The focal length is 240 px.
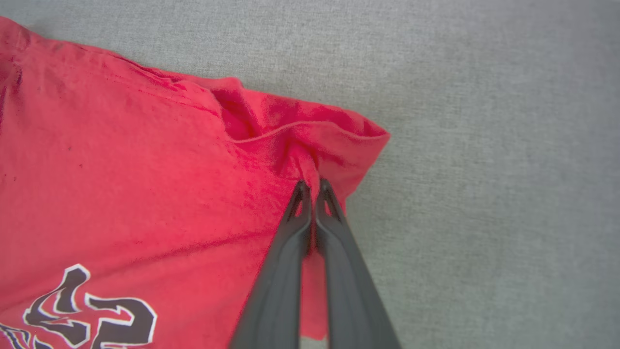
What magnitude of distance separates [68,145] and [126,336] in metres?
0.153

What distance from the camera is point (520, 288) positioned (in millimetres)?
160

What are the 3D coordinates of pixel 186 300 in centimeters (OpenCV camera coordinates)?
(-8.6, 9.1, 16.3)

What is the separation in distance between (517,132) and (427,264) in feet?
0.383

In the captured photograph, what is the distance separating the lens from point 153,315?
0.164 meters

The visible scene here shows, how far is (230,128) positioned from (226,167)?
2.8 centimetres

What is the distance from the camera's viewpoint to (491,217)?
162 mm

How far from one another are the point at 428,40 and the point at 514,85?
0.239ft

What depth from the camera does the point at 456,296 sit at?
6.32 inches

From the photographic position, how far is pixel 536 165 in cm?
16.5

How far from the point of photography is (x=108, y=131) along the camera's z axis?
17.7 centimetres

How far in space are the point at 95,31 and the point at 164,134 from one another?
12.2cm

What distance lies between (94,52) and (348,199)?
240 mm

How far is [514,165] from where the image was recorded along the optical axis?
0.541 feet

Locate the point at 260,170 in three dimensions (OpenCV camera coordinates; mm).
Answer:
(-34, -1, 165)

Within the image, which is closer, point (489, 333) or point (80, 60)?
point (489, 333)

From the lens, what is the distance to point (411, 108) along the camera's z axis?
0.171 m

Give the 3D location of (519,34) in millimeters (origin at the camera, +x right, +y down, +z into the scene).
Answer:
(168, -110, 179)

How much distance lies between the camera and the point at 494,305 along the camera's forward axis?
160 millimetres
